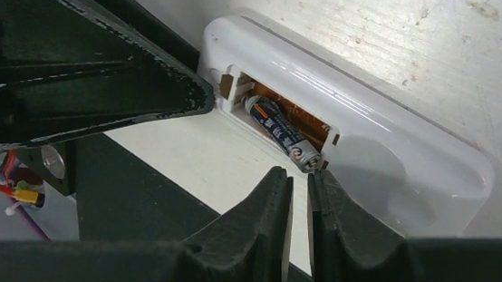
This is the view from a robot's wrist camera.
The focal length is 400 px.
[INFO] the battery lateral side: Left.
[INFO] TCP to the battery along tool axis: 2.9 cm.
